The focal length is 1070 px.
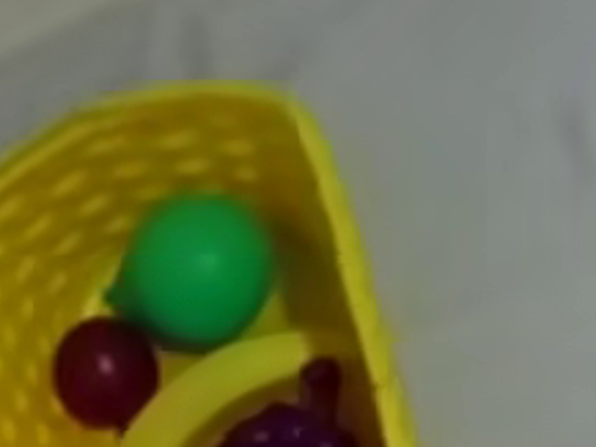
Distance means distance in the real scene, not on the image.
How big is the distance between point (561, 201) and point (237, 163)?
0.15 m

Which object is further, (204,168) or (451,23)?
(451,23)

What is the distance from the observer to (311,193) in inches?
16.97

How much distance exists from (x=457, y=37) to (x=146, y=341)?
210 millimetres

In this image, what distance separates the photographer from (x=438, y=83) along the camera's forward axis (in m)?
0.51

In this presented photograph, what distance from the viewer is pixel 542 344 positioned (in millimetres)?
460

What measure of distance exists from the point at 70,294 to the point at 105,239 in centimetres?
3.3

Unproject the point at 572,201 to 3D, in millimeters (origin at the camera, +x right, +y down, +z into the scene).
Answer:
(125, -10, 474)

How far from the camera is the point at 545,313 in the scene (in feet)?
1.52

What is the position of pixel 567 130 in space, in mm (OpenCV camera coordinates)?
(125, -44, 485)

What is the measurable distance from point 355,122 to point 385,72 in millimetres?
29

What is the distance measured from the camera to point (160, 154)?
0.45m

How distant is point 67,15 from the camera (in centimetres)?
59.0

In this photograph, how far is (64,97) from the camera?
0.58m

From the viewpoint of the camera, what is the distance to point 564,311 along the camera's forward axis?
1.514ft

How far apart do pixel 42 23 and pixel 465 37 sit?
0.795 ft

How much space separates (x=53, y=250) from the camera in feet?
1.53

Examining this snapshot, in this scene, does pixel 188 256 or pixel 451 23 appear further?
pixel 451 23

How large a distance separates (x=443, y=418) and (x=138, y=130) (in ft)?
0.60

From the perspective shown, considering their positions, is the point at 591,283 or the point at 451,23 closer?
the point at 591,283

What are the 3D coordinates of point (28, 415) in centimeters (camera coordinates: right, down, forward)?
(-12.2, 8.6, 46.4)
